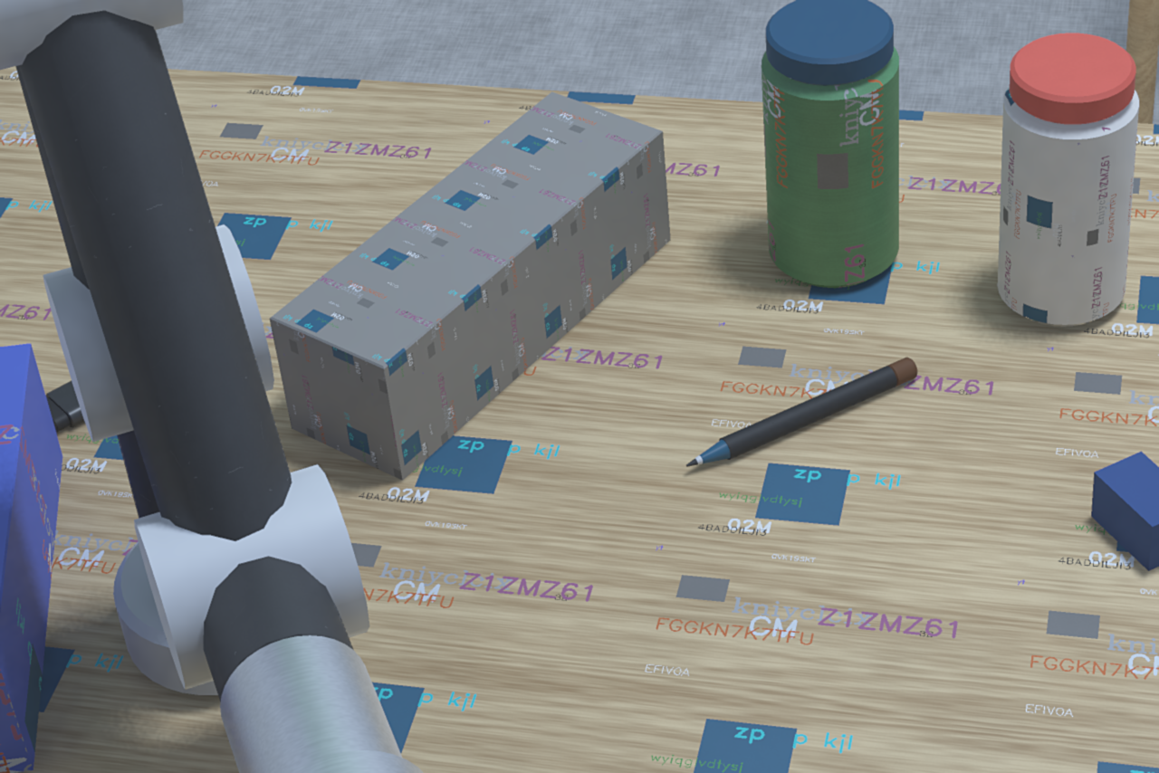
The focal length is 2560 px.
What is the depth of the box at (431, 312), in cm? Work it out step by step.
Actual span ≈ 22.8 cm
Edge pixels: (299, 432), (642, 124)
Span in pixels = √((642 - 299)² + (432 - 124)²) = 461 px
Depth = focal length × actual span / span in pixels = 2560 × 22.8 / 461 = 126.6 cm
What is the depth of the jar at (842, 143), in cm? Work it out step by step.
Actual span ≈ 6.3 cm
Edge pixels: (764, 143), (898, 143)
Span in pixels = 898 - 764 = 134 px
Depth = focal length × actual span / span in pixels = 2560 × 6.3 / 134 = 120.4 cm
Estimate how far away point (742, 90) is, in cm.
258.9
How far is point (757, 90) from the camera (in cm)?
258.6
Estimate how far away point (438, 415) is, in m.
1.18
